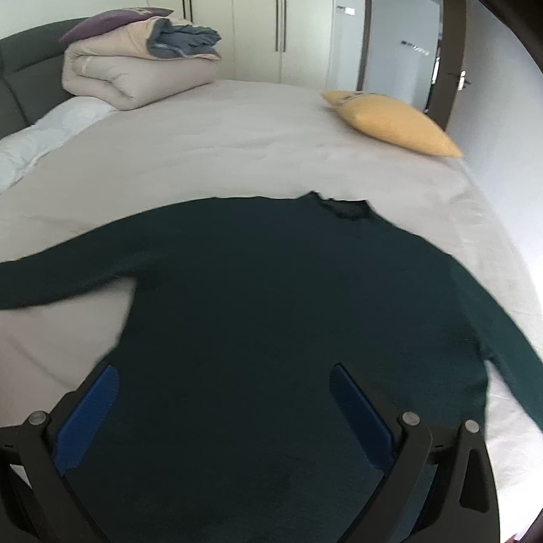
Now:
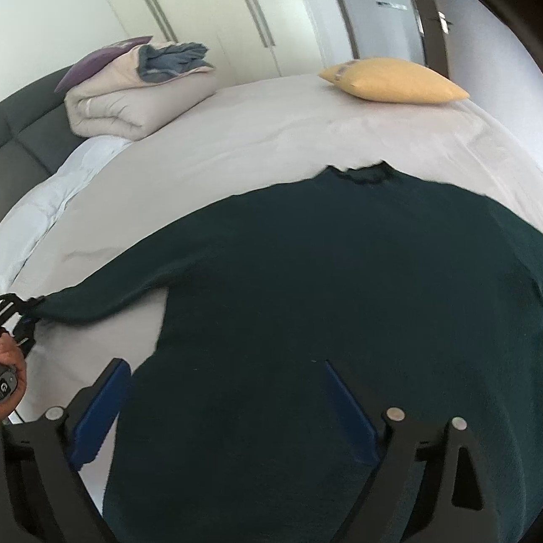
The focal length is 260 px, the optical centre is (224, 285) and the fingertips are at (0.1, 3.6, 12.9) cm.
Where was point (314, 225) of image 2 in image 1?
[289, 248]
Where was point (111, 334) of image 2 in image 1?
[68, 316]
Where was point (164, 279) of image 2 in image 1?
[135, 270]
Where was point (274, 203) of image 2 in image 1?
[252, 215]
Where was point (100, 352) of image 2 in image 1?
[56, 333]
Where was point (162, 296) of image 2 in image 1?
[128, 285]
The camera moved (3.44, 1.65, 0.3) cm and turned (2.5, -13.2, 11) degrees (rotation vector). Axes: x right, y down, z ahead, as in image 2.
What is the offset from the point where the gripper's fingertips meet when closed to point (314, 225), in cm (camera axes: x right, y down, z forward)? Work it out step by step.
In image 1: (289, 248)
Lens distortion: too large to triangulate
Depth by eye ≈ 27.9 cm
Right of the camera ≈ 10.4 cm
Down from the camera ≈ -6.9 cm
From the fingertips = (right, down, depth) - fingertips = (10.4, -6.9, 27.9) - (0.1, 3.6, 12.9) = (10.3, -10.5, 15.0) cm
If I closed now, would that point be between the fingertips? no
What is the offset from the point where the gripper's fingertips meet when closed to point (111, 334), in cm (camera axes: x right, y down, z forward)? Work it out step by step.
In image 1: (68, 316)
Lens distortion: too large to triangulate
Depth by eye ≈ 31.0 cm
Right of the camera ≈ -14.7 cm
Down from the camera ≈ 6.3 cm
From the fingertips = (right, down, depth) - fingertips = (-14.7, 6.3, 31.0) - (0.1, 3.6, 12.9) = (-14.8, 2.7, 18.1) cm
If I closed now, would that point be between the fingertips? no
